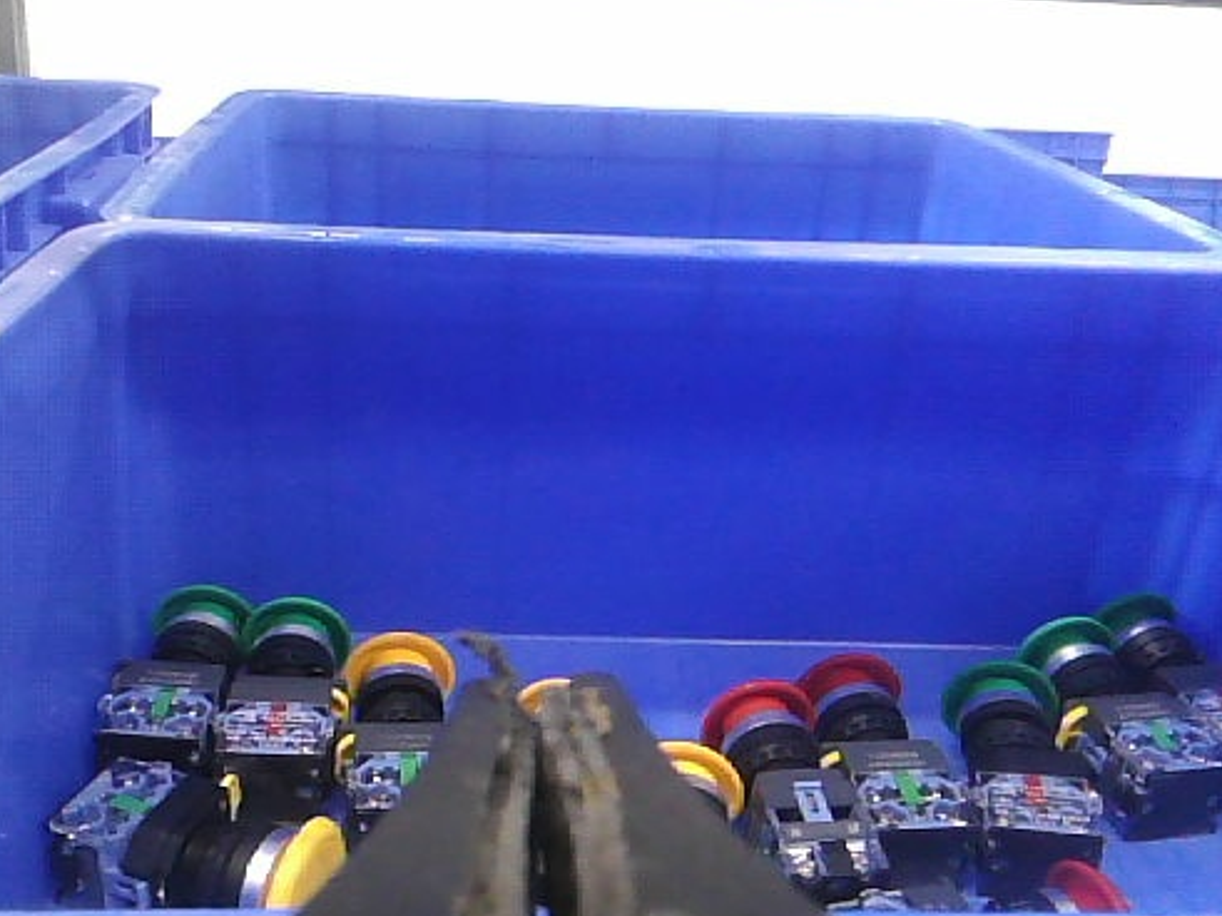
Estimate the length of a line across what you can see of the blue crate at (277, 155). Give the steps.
Physical size ≈ 41.7 cm
Opposite edges: (160, 152), (1120, 194)
Size in pixels = √((1120 − 160)² + (194 − 152)²) = 961 px
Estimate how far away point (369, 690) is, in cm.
39.9
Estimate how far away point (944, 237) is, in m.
0.707
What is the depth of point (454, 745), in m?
0.104
